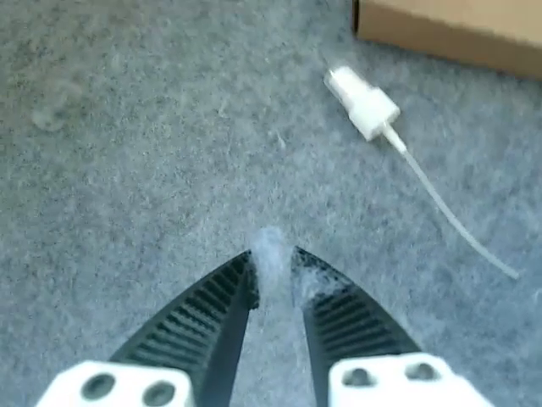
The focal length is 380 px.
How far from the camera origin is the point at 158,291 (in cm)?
24.3

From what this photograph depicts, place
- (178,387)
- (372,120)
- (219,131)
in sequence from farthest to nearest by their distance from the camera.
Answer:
(219,131)
(372,120)
(178,387)

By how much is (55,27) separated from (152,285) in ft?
0.625

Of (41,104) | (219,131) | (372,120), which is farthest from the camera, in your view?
(41,104)

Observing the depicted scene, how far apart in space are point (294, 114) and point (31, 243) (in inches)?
7.81

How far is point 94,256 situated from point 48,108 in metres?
0.107

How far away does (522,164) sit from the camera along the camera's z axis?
0.677 feet

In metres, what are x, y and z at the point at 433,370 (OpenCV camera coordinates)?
(0.033, 0.034, 0.079)

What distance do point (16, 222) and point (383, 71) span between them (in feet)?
0.857

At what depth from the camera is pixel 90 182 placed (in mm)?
256

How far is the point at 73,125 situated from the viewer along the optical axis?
0.260 m

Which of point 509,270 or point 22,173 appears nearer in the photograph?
point 509,270

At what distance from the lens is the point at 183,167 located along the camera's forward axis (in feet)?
0.799

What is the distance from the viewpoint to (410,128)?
0.218m

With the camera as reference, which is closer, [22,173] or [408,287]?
[408,287]

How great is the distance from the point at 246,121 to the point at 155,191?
7.4 cm

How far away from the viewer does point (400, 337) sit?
90 millimetres

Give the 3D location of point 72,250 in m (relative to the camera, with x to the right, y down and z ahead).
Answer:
(-0.133, 0.032, 0.256)

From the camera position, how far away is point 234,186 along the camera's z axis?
23.7 cm

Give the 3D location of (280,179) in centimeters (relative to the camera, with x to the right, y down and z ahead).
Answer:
(0.6, -1.4, 23.1)

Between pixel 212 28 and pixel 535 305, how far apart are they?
0.246 metres

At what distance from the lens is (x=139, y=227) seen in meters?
0.248

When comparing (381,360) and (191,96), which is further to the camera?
(191,96)
